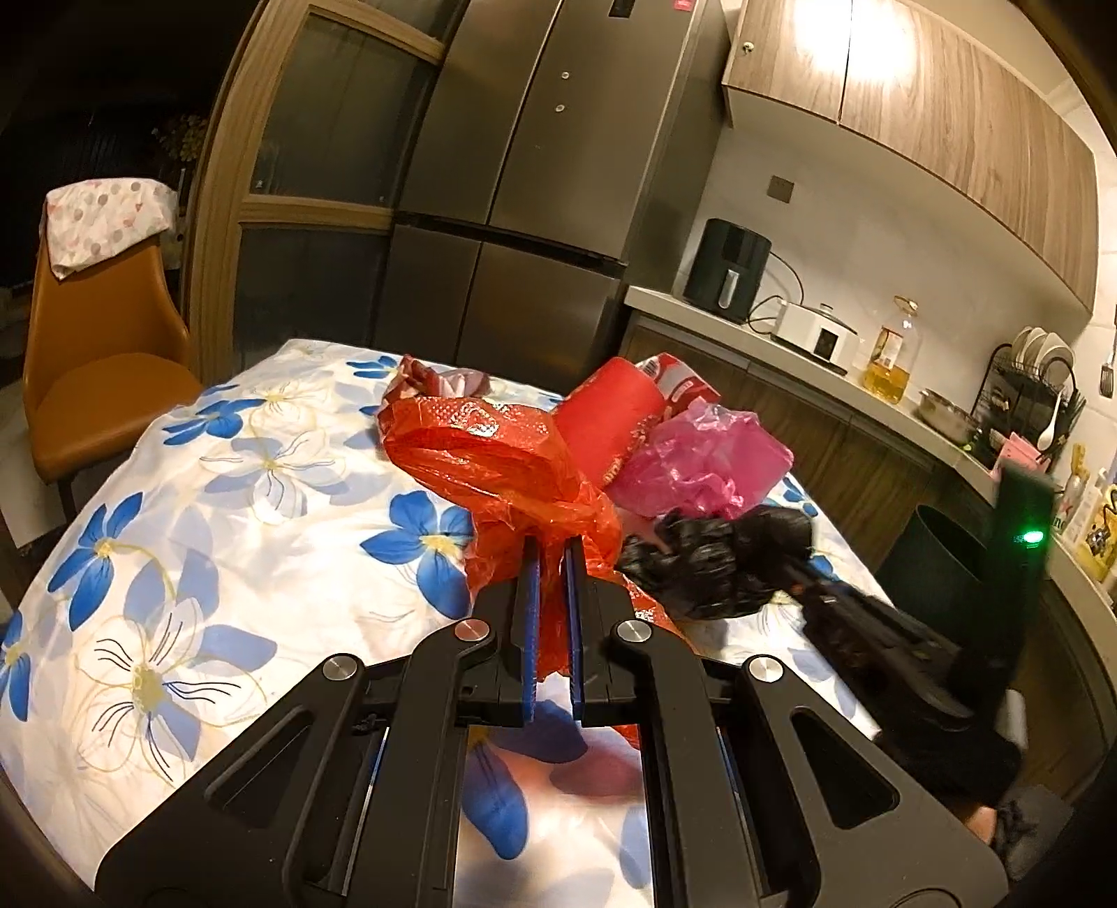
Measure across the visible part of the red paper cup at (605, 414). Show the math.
True span: about 5.6 cm
Opposite edges: (578, 387), (637, 446)
Span in the image = sqrt((637 - 578)^2 + (446 - 387)^2) = 83 px
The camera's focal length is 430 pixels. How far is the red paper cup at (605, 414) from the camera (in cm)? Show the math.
Depth = focal length * true span / span in the image = 430 * 5.6 / 83 = 29.0 cm
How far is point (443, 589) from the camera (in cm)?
21.8
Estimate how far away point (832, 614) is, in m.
0.116
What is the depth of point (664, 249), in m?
1.138
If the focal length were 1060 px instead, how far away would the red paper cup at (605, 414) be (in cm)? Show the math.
Depth = focal length * true span / span in the image = 1060 * 5.6 / 83 = 71.5 cm
